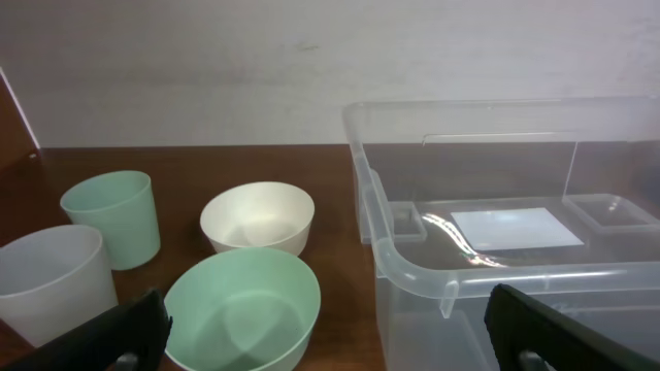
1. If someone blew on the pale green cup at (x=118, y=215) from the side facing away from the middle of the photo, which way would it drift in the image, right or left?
right
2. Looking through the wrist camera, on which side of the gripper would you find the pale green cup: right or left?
left
